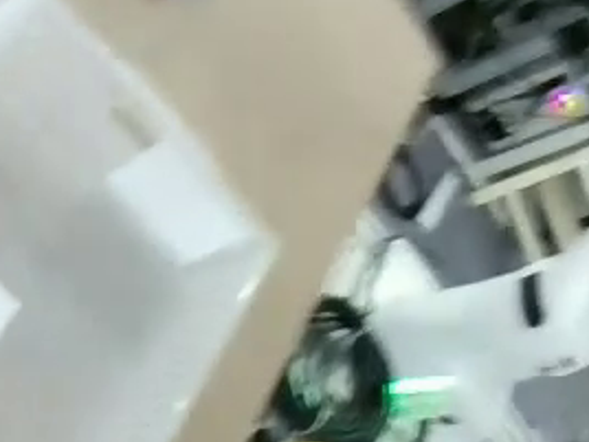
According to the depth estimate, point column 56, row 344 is 18.4 inches from the camera.
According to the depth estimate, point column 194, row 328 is 18.3 inches from the camera.
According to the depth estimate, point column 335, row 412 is 29.6 inches from the camera.
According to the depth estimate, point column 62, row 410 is 17.8 inches from the camera.
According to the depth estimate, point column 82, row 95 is 18.2 inches from the camera.
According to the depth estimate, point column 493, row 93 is 100.9 inches from the camera.
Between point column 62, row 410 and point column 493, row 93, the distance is 91.3 inches.
